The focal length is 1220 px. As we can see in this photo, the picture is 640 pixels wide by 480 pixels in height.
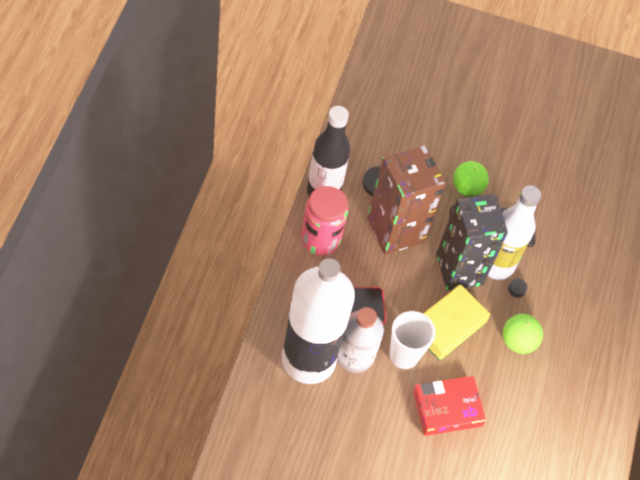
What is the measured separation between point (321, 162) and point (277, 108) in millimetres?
1239

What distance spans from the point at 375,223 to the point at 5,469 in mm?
747

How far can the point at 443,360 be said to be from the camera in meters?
1.993

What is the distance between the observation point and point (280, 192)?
121.86 inches

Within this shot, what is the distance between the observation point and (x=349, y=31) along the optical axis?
11.068 feet

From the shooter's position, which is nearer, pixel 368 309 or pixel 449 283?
pixel 368 309

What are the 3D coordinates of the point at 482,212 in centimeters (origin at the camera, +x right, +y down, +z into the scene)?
(25.6, -4.3, 192.5)

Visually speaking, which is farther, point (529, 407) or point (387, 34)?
point (387, 34)

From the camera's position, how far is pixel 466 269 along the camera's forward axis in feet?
6.559

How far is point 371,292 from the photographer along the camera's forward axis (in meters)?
2.032

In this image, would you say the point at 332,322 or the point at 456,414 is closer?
the point at 332,322

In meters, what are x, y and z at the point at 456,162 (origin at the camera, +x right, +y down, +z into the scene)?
(0.245, -0.139, 2.187)

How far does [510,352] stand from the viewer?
201.3 cm

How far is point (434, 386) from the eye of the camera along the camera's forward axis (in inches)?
76.30

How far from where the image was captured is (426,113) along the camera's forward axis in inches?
87.95

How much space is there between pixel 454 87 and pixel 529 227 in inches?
16.71

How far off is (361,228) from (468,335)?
26.5cm
